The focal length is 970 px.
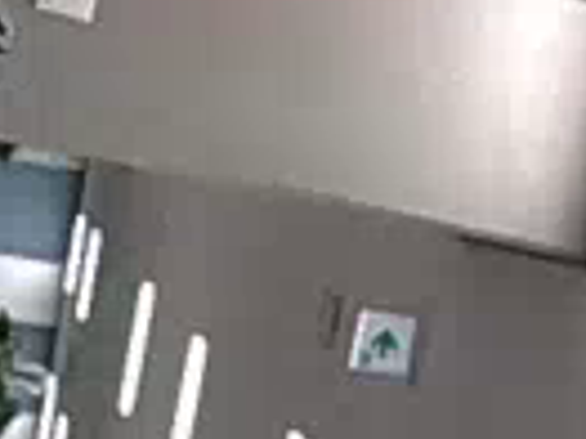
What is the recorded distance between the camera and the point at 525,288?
3038 millimetres

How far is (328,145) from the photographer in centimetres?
247.0

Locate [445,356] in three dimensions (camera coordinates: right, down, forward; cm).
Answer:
(55.9, 50.1, 347.6)

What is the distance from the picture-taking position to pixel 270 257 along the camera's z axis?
5.797 metres

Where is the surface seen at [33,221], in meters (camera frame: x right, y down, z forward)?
(-2.851, 0.057, 11.048)

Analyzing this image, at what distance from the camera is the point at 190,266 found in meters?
7.753

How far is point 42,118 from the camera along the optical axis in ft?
7.469

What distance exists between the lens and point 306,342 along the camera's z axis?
490.1 cm

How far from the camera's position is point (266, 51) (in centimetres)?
241.2

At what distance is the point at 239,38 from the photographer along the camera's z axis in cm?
239.1

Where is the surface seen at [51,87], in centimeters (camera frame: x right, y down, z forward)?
(-53.9, -29.1, 227.9)

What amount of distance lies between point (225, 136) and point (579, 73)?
3.285 ft

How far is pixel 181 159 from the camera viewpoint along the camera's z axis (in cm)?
237.1
